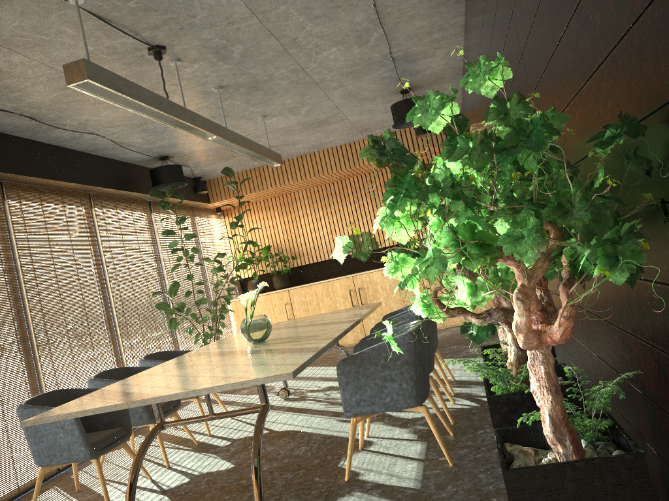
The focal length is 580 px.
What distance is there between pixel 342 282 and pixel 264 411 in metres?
6.58

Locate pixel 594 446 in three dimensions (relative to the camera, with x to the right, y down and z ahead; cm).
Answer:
(72, 54, 161)

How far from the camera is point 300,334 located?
522 cm

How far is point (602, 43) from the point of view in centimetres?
167

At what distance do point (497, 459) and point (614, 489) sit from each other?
8.56 feet

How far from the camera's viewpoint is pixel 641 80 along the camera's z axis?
1433mm

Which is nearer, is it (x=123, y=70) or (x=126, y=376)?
(x=123, y=70)

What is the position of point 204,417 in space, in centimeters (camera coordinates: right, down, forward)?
(-94, 120, 418)

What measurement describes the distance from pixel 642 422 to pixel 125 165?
7.26 meters

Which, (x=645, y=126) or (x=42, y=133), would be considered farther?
(x=42, y=133)

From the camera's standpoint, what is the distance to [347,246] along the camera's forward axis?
1586 millimetres

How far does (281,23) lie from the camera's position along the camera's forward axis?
471cm

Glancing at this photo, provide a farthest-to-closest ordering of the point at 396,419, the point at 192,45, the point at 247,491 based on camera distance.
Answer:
the point at 396,419 > the point at 192,45 > the point at 247,491

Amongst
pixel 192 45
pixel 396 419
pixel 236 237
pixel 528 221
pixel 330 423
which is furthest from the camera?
pixel 236 237

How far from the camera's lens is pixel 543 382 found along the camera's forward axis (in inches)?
59.3

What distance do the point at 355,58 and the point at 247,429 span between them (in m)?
3.99

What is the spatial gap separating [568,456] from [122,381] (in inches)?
156

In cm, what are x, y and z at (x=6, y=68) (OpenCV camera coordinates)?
(-252, -140, 446)

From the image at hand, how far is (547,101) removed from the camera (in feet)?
8.54

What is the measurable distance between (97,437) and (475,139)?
445cm

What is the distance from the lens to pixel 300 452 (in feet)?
16.0

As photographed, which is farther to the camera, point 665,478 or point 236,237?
point 236,237

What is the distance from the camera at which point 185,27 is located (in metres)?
4.43
